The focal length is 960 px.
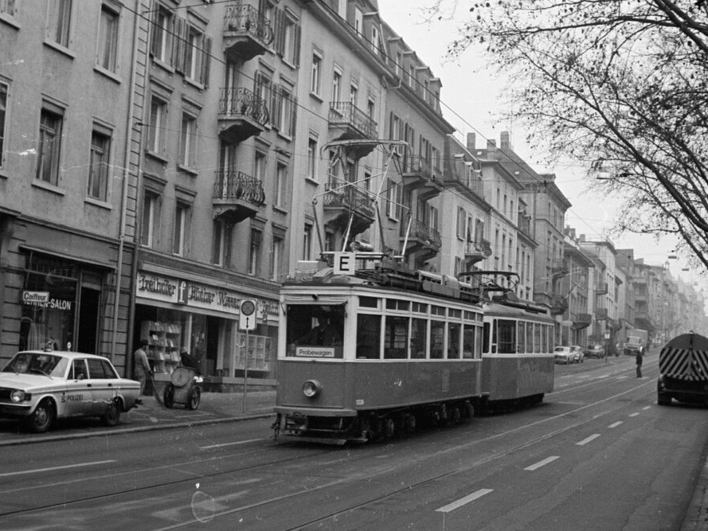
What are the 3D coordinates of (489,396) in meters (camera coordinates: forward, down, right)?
(25.91, 3.50, 3.63)

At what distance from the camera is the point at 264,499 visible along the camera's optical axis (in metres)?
10.9

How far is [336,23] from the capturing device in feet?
129

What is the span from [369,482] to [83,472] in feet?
12.2

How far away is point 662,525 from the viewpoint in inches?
422

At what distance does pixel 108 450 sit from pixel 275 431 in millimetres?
3682

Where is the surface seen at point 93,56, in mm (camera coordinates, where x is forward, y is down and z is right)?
(25103, -5443, -6793)

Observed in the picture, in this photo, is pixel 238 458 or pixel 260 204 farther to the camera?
pixel 260 204

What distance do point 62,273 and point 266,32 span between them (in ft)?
41.0

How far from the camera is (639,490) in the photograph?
13.3m

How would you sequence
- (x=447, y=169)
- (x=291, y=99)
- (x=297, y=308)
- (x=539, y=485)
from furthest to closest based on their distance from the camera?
1. (x=447, y=169)
2. (x=291, y=99)
3. (x=297, y=308)
4. (x=539, y=485)

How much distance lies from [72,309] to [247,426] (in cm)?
644

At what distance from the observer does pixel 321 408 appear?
55.5 ft

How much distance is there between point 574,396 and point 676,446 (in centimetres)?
1870

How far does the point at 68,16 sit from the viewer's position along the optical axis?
24302mm

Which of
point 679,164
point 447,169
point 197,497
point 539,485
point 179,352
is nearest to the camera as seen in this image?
point 197,497

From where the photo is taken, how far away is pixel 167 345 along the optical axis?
97.1ft

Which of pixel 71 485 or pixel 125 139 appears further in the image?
pixel 125 139

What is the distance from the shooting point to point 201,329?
31.6 metres

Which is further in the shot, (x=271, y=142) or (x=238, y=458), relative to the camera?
(x=271, y=142)

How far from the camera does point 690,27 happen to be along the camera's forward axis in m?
11.4

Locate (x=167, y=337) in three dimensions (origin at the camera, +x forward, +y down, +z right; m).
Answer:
(29.65, 2.21, -5.74)

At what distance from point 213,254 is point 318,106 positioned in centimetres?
1008
